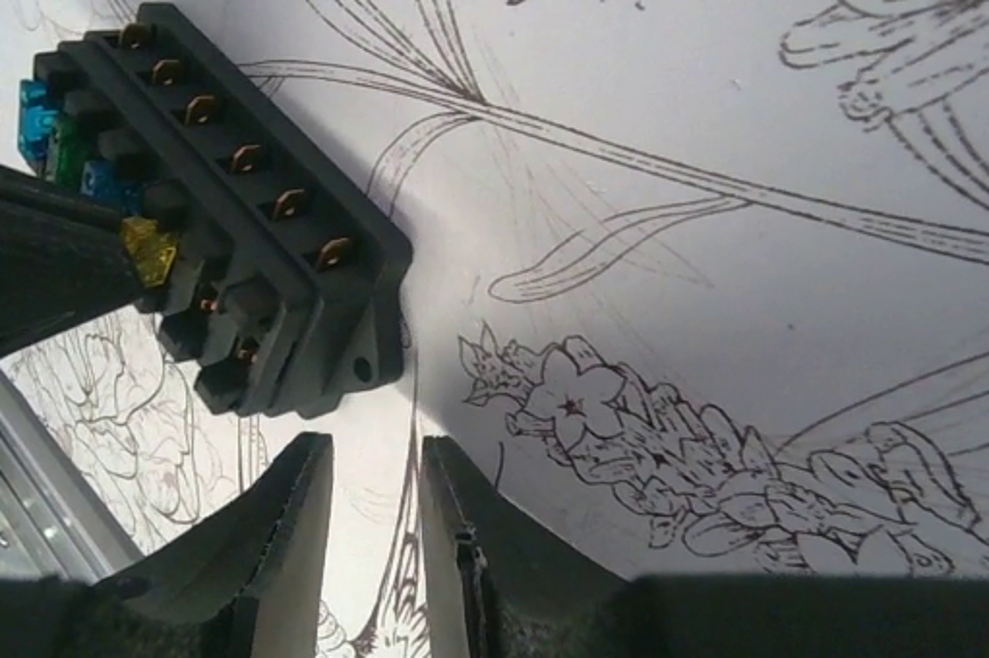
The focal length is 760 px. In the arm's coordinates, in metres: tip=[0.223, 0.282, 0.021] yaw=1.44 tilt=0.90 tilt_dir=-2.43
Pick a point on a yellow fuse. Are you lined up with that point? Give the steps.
Yellow fuse: pixel (153, 248)
Going straight down, the gripper lands at: (416, 423)
Offset right in the image ~ -0.037 m
Offset up in the image ~ 0.038 m
Image right, in the arm's axes = (cos(yaw), sin(yaw)) = (cos(1.44), sin(1.44)) = (0.130, 0.991)
Image up, in the arm's axes = (-sin(yaw), cos(yaw)) = (-0.991, 0.130)
Move = offset right * image right + offset up * image up = -0.037 * (0.130, 0.991) + 0.038 * (-0.991, 0.130) = (-0.042, -0.032) m
Target = tip + move = (0.223, 0.282) + (-0.042, -0.032) = (0.181, 0.250) m
Distance to move = sqrt((-0.042)**2 + (-0.032)**2) = 0.053 m
Lined up (within 0.02 m)? 0.053 >= 0.02, so no
